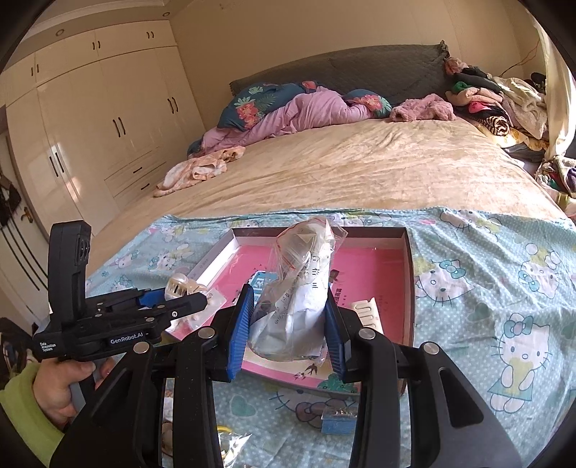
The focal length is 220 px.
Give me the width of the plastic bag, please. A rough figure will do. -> 3 cm
